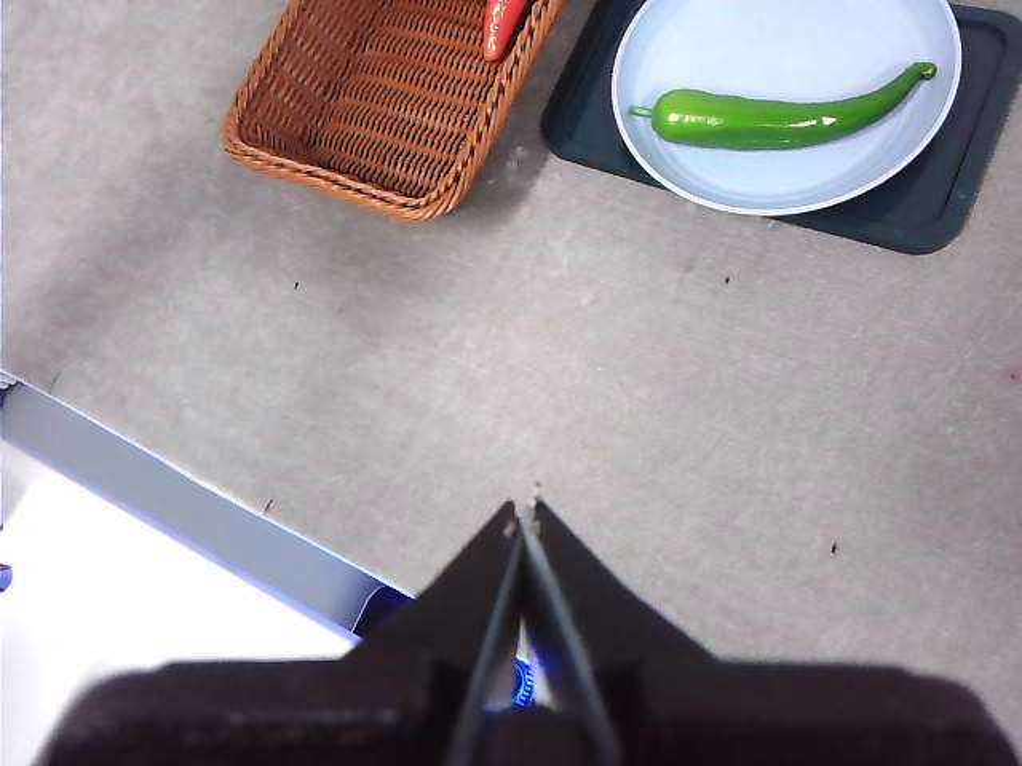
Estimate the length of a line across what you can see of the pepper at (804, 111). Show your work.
Actual size: about 14.3 cm
Opposite edges: (654, 128), (903, 100)
Size in pixels = sqrt((903 - 654)^2 + (128 - 100)^2) = 251 px
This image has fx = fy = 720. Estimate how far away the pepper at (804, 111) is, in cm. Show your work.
Depth = focal length * actual size / size in pixels = 720 * 14.3 / 251 = 41.0 cm
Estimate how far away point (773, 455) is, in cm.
40.5
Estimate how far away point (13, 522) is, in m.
0.54
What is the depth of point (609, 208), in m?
0.47
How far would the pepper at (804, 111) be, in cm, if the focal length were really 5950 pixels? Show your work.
Depth = focal length * actual size / size in pixels = 5950 * 14.3 / 251 = 339.0 cm
